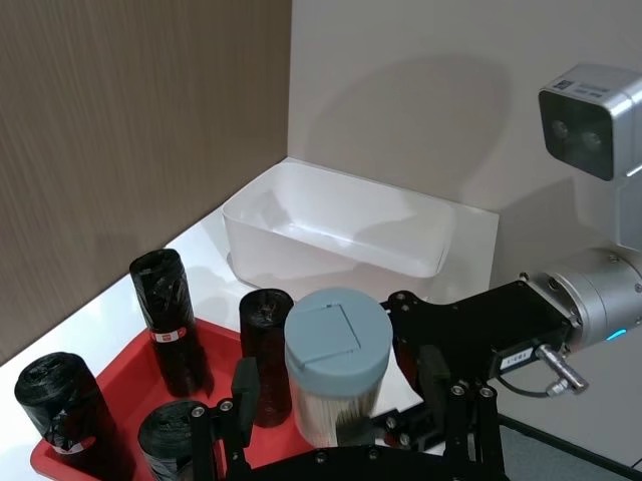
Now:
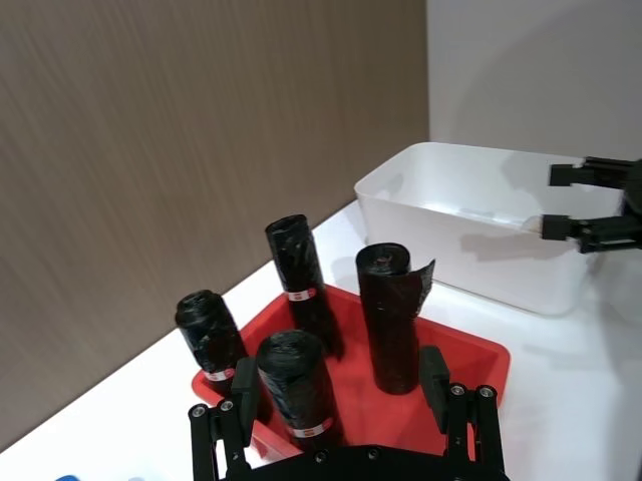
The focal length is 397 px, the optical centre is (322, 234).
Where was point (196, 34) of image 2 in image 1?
[31, 16]
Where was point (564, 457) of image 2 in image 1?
hidden
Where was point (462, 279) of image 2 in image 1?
hidden
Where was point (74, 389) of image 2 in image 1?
out of view
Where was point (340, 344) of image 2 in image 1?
[209, 378]
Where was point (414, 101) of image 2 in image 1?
[276, 113]
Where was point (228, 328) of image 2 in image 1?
[90, 395]
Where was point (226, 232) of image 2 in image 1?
[65, 254]
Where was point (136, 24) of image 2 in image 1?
out of view
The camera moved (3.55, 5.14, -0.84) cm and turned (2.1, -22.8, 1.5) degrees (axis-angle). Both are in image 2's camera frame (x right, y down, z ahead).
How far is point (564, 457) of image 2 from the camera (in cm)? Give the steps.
Same point in image 1: hidden, so can't triangulate
Estimated depth ≈ 32.1 cm
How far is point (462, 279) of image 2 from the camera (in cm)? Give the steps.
Same point in image 1: hidden, so can't triangulate
Estimated depth ≈ 49.0 cm
